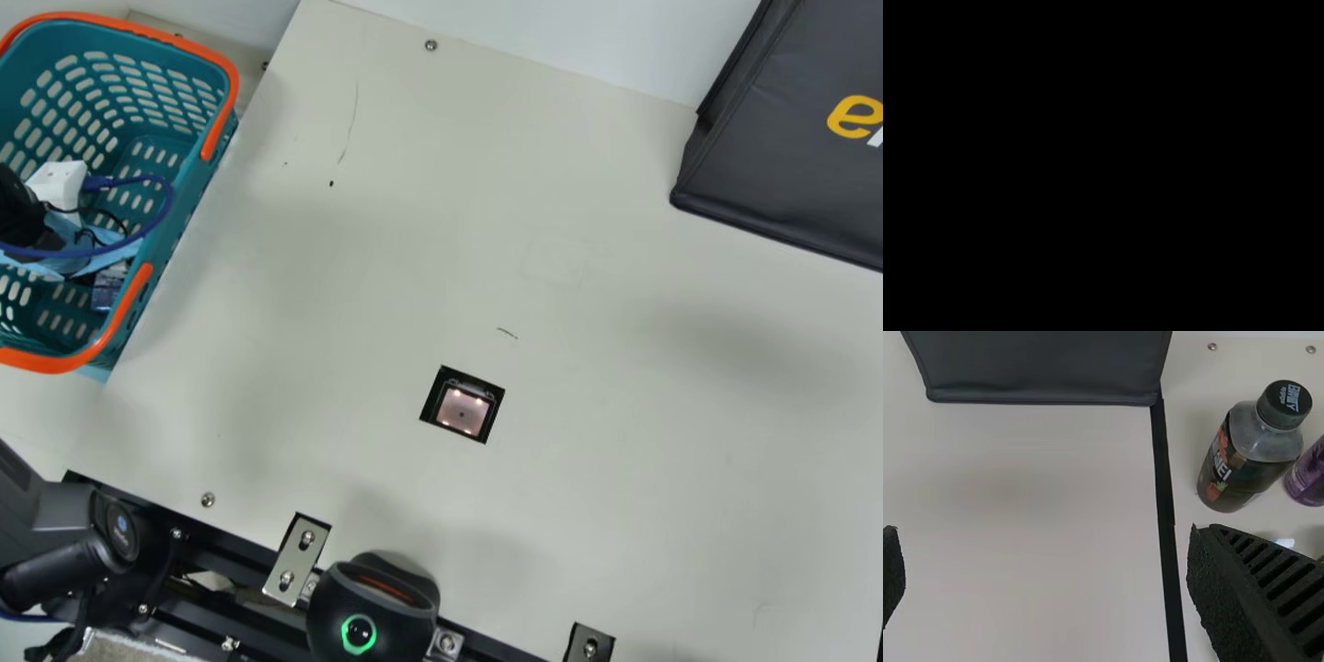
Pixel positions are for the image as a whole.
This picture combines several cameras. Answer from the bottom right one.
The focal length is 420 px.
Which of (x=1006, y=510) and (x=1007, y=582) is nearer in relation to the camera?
(x=1007, y=582)

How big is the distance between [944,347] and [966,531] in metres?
0.208

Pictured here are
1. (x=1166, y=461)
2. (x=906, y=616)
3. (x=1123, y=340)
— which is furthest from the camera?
(x=1166, y=461)

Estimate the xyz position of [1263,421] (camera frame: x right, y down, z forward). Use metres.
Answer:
(0.137, -0.064, 0.371)

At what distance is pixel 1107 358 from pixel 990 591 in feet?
0.960

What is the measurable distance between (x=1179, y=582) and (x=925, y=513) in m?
0.294

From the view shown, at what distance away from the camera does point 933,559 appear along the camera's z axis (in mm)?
440

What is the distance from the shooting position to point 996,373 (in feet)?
1.649

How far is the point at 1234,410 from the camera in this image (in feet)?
1.311

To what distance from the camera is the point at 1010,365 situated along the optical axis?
49.0 cm

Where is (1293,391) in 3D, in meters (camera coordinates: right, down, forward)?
(0.160, -0.088, 0.364)

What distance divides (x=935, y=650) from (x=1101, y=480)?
10.23 inches

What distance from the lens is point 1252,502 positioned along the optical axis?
1.657 ft

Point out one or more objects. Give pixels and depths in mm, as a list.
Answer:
- bottle [1252,448]: 386 mm
- black strip [1170,564]: 461 mm

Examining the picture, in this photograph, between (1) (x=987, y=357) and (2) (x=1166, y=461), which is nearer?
(1) (x=987, y=357)

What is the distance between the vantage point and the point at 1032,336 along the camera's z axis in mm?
451

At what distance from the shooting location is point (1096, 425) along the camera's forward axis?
1.762ft

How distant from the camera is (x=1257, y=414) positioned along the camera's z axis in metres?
0.373
